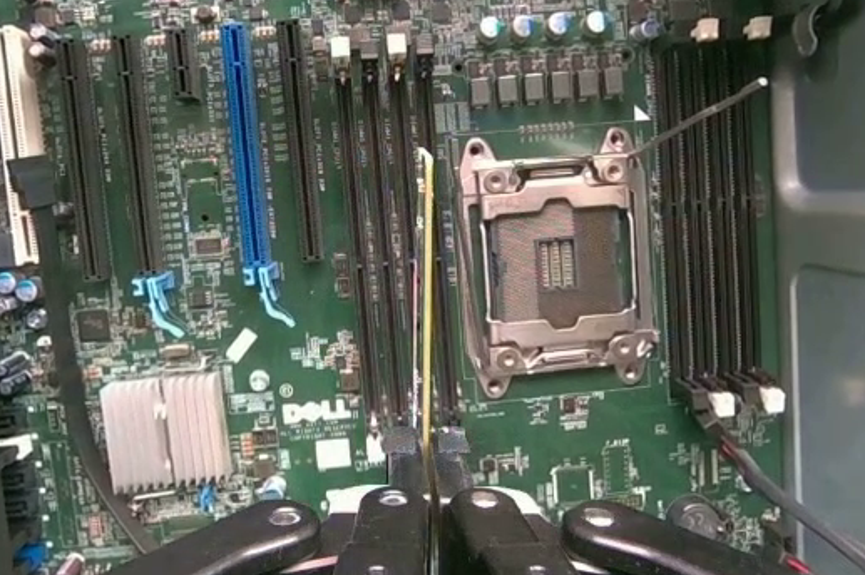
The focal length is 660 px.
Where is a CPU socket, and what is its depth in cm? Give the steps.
Location: (554, 228)
Endpoints: (548, 157), (563, 369)
Size in the image = √((563 - 548)² + (369 - 157)²) = 213 px
Real size ≈ 8.5 cm
Distance from the camera = focal length · real size / size in the image = 660 · 8.5 / 213 = 26.3 cm
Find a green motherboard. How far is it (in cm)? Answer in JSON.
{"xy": [573, 437], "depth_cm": 27.1}
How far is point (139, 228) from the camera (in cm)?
24.9
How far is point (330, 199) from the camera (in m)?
0.26
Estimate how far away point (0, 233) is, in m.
0.25
